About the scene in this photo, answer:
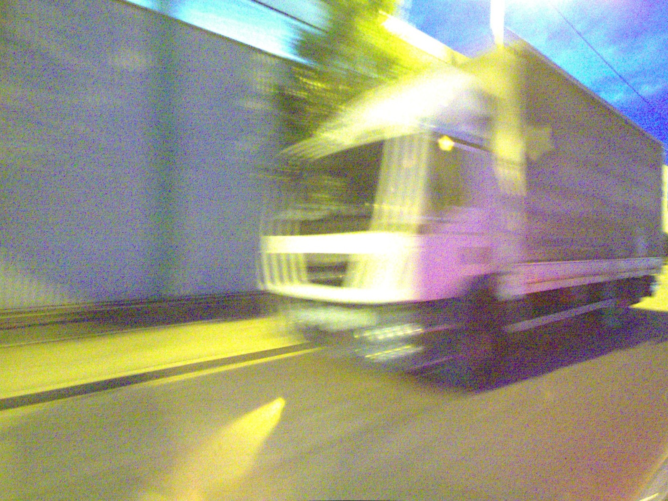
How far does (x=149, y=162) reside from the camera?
8702 mm

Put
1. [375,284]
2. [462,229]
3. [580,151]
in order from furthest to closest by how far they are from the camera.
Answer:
[580,151] → [462,229] → [375,284]

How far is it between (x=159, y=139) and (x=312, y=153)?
5.08m

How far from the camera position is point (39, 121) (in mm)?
7553

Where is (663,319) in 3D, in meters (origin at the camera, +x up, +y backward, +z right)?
(-1.38, -8.24, 6.80)

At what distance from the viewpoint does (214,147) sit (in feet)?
31.2

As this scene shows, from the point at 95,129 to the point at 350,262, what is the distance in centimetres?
653

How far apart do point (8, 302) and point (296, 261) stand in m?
5.69

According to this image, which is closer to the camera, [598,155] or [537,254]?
[537,254]

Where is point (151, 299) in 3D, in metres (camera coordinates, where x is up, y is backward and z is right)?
(-0.98, -8.75, -3.74)

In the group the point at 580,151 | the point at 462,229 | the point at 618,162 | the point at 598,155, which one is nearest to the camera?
the point at 462,229

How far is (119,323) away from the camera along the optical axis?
713 cm

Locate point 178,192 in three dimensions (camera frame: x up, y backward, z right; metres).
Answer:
(1.20, -9.06, -3.32)

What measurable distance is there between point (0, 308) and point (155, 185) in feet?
10.9

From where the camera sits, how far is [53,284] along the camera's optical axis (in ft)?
25.5

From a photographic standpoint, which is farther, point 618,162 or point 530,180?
point 618,162

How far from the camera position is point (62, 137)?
25.5 feet

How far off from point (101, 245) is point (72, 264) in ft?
1.86

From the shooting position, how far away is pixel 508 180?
4.75 meters

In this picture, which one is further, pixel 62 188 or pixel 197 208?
pixel 197 208

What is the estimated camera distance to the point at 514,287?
4724mm

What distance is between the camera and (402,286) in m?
3.77

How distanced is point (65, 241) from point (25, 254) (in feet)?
2.00
